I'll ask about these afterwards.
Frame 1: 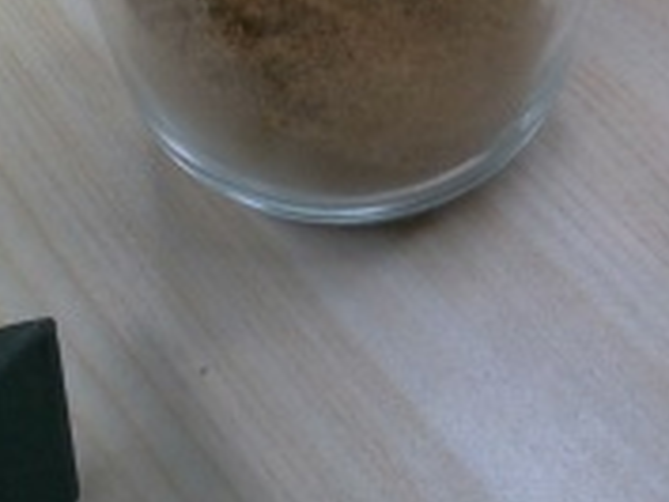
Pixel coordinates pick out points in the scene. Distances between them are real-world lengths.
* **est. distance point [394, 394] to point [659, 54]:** 4 inches
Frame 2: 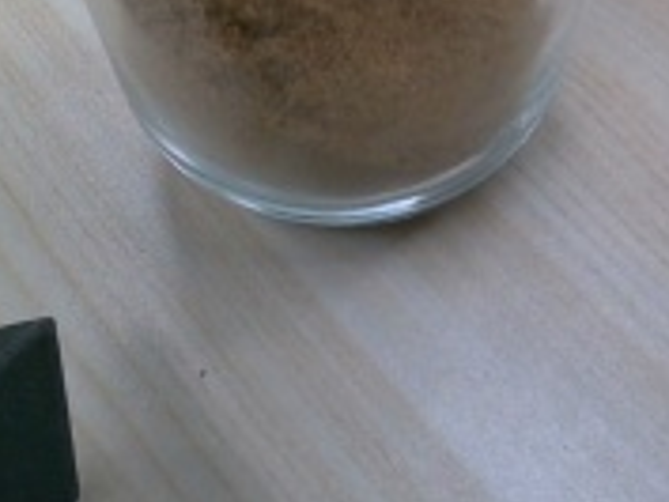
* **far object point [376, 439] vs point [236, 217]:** Point [236, 217]
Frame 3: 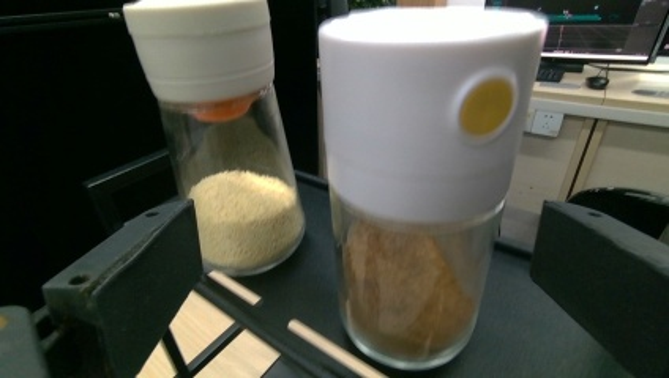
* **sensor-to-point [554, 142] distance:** 55 inches
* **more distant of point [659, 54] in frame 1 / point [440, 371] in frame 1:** Point [659, 54] in frame 1
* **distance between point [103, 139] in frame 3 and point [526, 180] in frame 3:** 64 inches
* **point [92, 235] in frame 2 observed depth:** 6 inches
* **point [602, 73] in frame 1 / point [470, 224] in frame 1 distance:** 2 inches
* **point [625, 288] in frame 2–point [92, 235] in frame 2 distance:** 4 inches
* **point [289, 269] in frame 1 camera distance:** 6 inches
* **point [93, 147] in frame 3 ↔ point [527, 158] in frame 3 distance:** 63 inches
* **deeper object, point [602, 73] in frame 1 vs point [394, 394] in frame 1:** Point [602, 73] in frame 1
